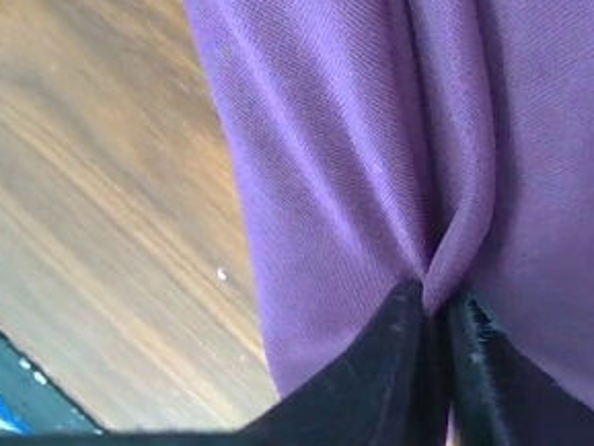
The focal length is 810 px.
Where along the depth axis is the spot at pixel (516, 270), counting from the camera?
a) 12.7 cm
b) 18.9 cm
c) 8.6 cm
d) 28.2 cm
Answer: a
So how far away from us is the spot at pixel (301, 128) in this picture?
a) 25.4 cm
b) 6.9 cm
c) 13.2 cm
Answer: c
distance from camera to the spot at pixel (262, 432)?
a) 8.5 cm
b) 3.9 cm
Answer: a
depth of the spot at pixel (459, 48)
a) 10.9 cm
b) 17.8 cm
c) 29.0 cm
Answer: a
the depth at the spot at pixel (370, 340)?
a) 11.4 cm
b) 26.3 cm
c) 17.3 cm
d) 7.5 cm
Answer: a
